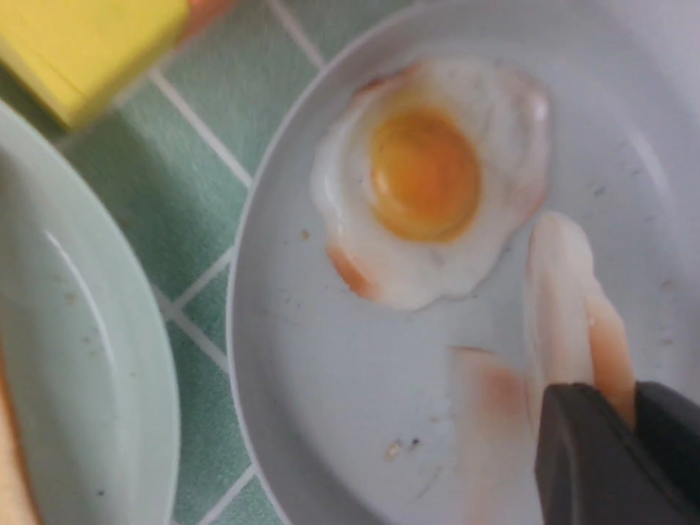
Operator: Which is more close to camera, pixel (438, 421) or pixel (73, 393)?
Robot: pixel (73, 393)
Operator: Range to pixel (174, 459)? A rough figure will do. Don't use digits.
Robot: one hundred fifty-four millimetres
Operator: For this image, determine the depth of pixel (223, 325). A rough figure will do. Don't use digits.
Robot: one hundred eighty-two millimetres
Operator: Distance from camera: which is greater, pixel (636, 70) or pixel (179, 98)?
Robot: pixel (636, 70)
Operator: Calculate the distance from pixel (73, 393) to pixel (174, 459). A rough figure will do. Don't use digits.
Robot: thirty millimetres
